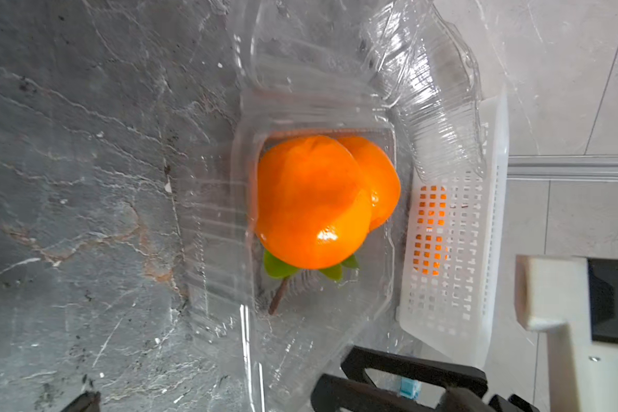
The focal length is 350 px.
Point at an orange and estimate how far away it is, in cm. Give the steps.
Location: (313, 223)
Edge pixels: (314, 136), (314, 268)
Apparent span = 268 − 136 = 132 px
Actual span ≈ 6.1 cm
Depth = focal length × actual span ÷ apparent span = 350 × 6.1 ÷ 132 = 16.2 cm
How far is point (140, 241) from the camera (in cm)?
15.5
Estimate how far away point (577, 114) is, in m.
0.569
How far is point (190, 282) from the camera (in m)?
0.180
